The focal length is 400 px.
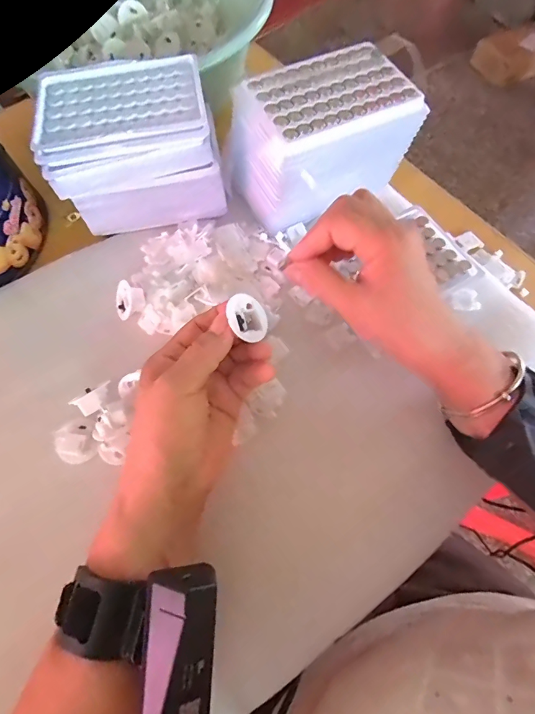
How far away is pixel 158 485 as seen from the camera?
8.75 inches

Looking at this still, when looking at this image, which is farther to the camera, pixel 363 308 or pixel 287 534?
pixel 287 534

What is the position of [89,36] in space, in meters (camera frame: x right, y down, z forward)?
(-0.195, -0.350, 0.437)

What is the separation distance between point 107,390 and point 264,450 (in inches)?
5.21

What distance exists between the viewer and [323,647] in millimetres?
264

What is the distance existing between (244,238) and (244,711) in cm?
34.0

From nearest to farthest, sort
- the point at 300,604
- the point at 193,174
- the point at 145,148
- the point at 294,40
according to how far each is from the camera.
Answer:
the point at 300,604 → the point at 145,148 → the point at 193,174 → the point at 294,40

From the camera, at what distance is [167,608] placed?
0.186 metres

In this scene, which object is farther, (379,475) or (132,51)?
(132,51)

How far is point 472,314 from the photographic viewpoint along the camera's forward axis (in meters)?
0.339

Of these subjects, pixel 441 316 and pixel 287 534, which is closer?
pixel 441 316

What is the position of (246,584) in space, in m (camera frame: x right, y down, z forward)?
(-0.015, 0.154, 0.271)

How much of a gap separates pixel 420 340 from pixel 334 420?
111 millimetres

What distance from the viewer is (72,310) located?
1.192ft

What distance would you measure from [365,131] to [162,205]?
0.599 feet

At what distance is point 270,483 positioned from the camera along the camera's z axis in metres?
0.314

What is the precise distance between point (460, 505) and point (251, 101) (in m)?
0.349

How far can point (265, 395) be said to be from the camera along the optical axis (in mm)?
311

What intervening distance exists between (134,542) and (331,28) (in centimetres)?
217.1

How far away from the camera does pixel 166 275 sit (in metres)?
0.344

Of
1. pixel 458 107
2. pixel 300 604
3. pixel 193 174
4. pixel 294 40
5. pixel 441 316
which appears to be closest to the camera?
pixel 441 316

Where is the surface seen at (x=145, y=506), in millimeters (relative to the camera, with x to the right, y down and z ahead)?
(-68, 83, 222)

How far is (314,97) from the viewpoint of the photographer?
0.308m
